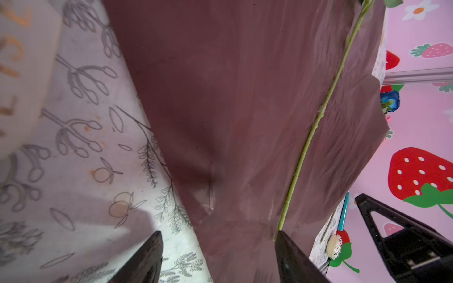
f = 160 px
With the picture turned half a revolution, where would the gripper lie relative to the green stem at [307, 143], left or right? right
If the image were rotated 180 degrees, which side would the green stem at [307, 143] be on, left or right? left
